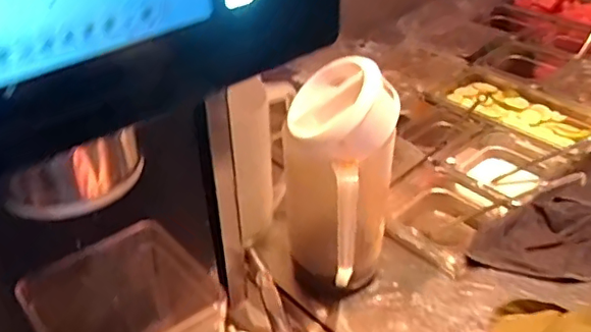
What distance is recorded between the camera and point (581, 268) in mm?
786

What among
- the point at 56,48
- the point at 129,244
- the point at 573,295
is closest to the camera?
the point at 56,48

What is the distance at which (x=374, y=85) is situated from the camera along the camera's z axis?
67.6cm

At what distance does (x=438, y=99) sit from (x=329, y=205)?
1.640ft

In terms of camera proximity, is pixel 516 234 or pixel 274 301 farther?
pixel 516 234

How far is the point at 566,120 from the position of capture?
1.072 m

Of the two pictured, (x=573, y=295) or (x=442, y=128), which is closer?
(x=573, y=295)

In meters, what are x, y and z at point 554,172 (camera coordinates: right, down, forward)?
(0.417, 0.011, 0.962)

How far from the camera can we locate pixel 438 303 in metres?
0.762

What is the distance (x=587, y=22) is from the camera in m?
1.292

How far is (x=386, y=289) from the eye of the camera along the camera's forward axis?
780mm

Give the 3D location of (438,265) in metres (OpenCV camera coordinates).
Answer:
(0.193, 0.134, 0.808)

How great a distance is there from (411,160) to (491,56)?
39.9cm

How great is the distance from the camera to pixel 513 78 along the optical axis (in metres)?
1.159

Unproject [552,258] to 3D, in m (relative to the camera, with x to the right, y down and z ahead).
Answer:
(0.343, 0.123, 0.798)

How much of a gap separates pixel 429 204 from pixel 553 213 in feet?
0.646

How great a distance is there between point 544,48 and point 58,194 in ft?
3.596

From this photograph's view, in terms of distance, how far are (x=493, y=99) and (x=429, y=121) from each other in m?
0.128

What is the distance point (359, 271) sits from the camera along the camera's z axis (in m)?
0.785

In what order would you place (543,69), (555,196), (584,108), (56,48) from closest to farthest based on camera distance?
1. (56,48)
2. (555,196)
3. (584,108)
4. (543,69)

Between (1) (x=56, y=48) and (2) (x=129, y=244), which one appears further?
(2) (x=129, y=244)

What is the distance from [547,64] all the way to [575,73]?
67mm

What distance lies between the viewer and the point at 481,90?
1.141 metres
